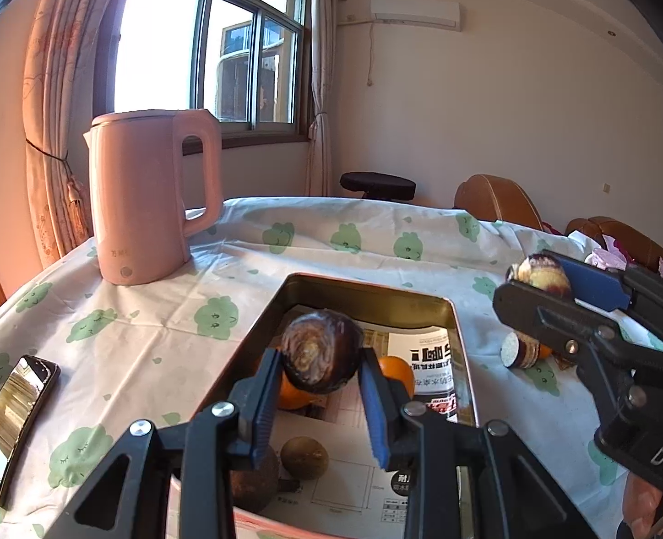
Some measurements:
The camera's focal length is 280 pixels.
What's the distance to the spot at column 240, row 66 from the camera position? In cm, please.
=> Roughly 136.4 cm
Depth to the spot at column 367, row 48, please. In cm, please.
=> Roughly 195.0 cm
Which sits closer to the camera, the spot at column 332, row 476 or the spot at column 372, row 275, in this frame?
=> The spot at column 332, row 476
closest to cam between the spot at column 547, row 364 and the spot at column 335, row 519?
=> The spot at column 335, row 519
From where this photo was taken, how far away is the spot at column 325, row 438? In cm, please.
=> Roughly 15.5 cm
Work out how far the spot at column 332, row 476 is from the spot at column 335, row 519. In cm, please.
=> Roughly 2.8 cm
